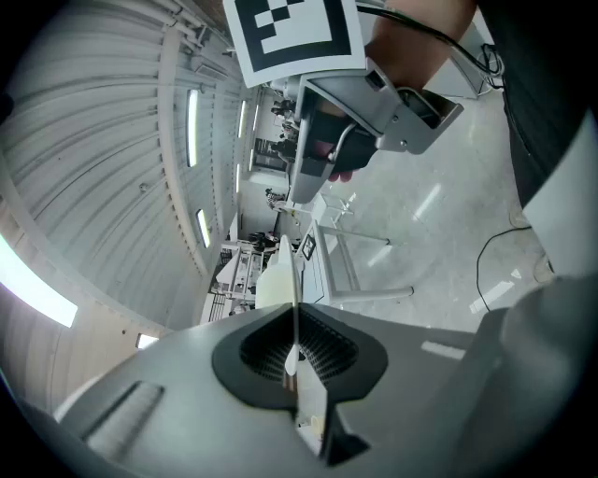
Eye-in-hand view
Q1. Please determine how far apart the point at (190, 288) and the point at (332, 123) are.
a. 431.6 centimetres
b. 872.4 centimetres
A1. a. 431.6 centimetres

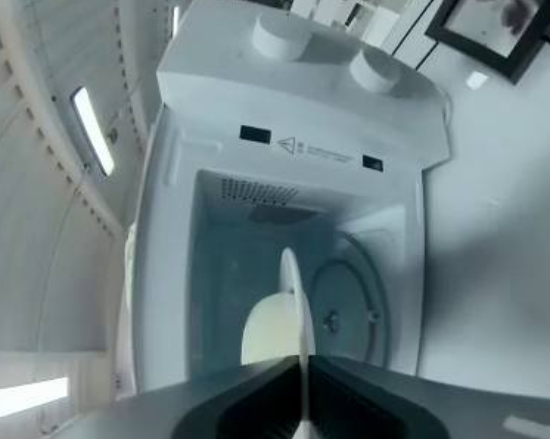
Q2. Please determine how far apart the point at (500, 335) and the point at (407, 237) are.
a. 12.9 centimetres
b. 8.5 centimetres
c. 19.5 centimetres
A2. a. 12.9 centimetres

